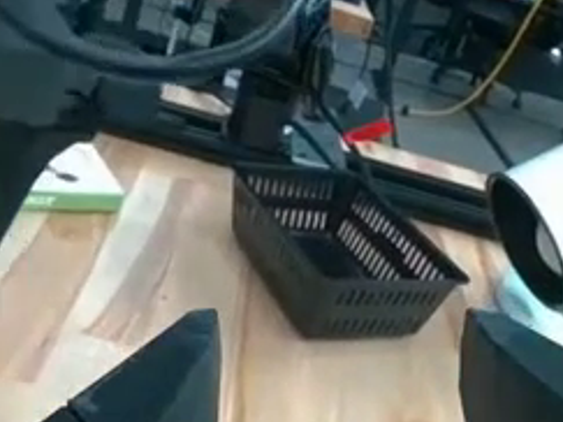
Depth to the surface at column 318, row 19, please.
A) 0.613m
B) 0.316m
A) 0.613m
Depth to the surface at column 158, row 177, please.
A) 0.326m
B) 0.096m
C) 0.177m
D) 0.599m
D) 0.599m
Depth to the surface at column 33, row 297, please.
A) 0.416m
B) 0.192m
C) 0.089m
A) 0.416m
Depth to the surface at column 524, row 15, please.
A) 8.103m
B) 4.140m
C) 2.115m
B) 4.140m
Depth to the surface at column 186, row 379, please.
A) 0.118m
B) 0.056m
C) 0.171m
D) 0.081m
D) 0.081m
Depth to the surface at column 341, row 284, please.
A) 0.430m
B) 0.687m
A) 0.430m
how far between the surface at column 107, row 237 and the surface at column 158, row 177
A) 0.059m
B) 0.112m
B) 0.112m
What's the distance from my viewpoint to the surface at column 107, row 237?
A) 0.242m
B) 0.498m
B) 0.498m
